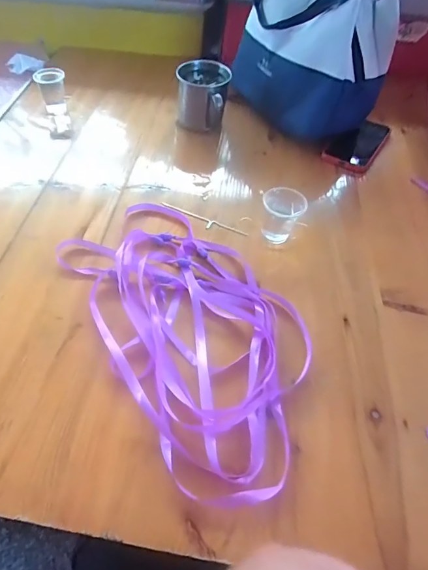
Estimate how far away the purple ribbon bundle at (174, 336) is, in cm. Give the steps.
Edges: (128, 207), (279, 492)
Actual span ≈ 33.5 cm
Span in pixels = √((279 - 128)² + (492 - 207)²) = 323 px
Focal length ≈ 370 px
Distance = focal length · actual span / span in pixels = 370 · 33.5 / 323 = 38.4 cm
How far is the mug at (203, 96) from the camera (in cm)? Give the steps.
Edges: (202, 59), (202, 133)
Actual span ≈ 11.7 cm
Span in pixels = 133 - 59 = 74 px
Distance = focal length · actual span / span in pixels = 370 · 11.7 / 74 = 58.5 cm
